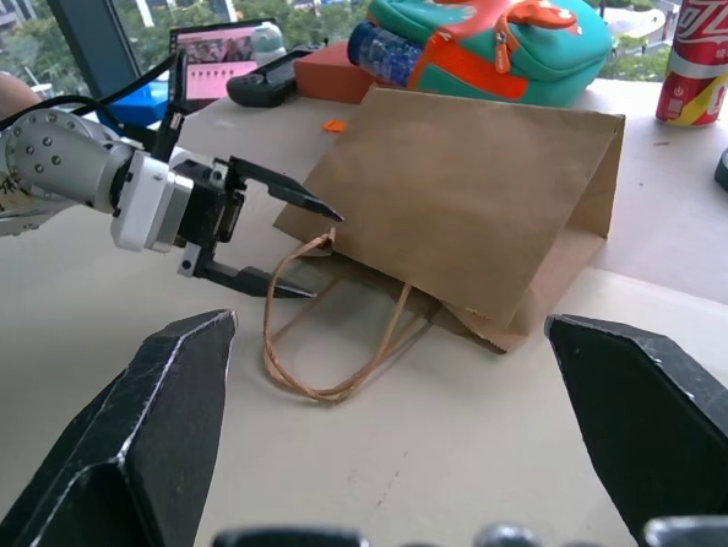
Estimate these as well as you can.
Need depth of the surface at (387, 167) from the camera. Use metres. 0.347
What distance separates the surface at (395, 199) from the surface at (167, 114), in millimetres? 150
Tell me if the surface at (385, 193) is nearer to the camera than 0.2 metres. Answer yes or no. no
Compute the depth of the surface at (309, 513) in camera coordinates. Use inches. 9.0
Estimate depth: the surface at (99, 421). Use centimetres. 6.1
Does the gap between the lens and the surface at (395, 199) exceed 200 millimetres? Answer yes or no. yes
